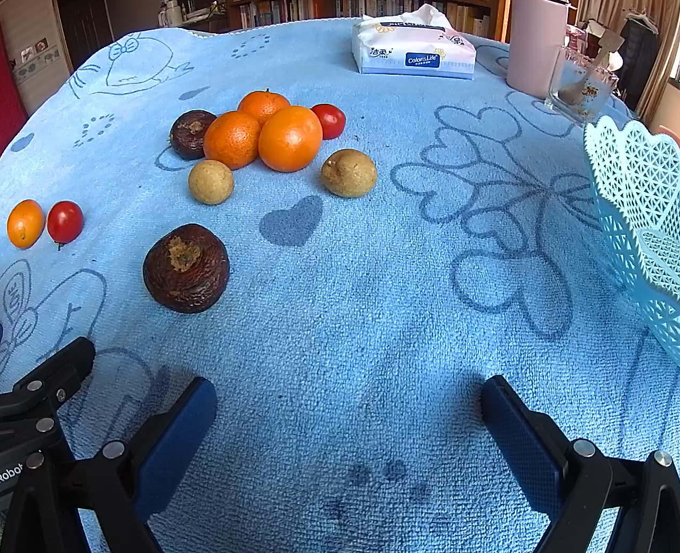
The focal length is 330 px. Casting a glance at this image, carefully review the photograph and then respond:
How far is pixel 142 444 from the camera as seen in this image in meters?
0.065

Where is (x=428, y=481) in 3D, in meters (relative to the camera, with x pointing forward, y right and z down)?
(0.087, 0.028, 0.065)

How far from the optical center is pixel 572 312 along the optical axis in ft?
0.390

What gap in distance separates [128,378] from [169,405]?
2.5 centimetres

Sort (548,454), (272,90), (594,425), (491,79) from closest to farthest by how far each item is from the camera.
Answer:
1. (548,454)
2. (594,425)
3. (272,90)
4. (491,79)

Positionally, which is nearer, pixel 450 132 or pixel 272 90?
pixel 450 132

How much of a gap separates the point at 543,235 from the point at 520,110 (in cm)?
17.1

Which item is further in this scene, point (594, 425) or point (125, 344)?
point (125, 344)

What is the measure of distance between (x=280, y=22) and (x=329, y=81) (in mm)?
1709

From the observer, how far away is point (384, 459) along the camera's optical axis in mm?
92

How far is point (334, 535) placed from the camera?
0.076m

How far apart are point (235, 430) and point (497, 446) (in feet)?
0.291

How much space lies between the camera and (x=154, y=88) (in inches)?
12.95

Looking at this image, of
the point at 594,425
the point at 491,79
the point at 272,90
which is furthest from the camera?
the point at 491,79

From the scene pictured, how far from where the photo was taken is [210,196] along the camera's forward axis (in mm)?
163

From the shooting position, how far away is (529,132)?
0.216m

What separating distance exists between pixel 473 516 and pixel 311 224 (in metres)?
0.142

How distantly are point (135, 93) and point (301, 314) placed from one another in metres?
0.407

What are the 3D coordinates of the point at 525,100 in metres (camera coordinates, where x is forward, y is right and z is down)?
(0.260, 0.189, -0.184)

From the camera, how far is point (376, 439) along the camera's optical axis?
0.317 feet

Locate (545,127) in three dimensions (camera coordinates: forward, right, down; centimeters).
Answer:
(22.4, 18.0, -13.3)

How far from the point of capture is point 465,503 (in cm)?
8.0

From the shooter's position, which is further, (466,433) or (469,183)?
(469,183)
